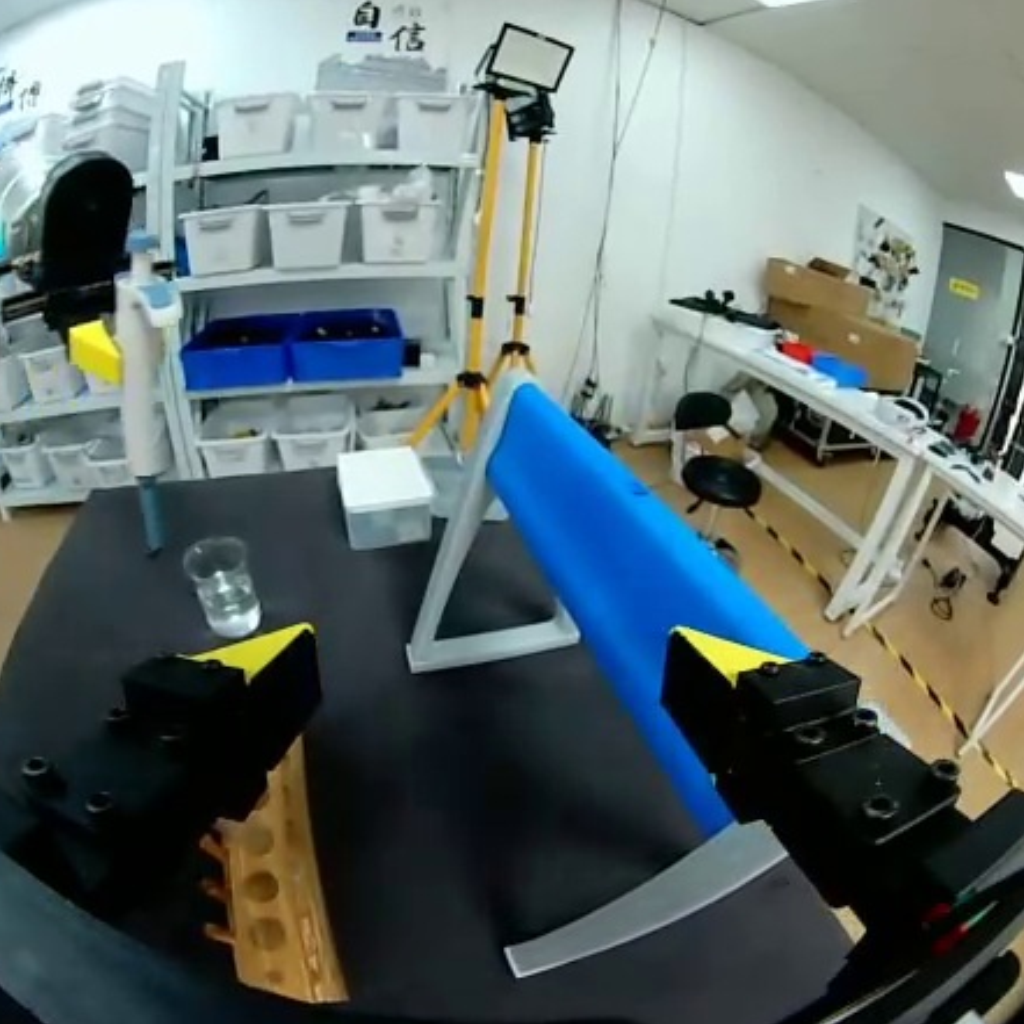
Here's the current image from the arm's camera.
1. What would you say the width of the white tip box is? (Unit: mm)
106 millimetres
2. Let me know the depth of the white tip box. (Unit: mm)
550 millimetres
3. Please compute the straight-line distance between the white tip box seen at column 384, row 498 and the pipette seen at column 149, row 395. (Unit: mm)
348 millimetres
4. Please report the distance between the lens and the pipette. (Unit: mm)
216 millimetres
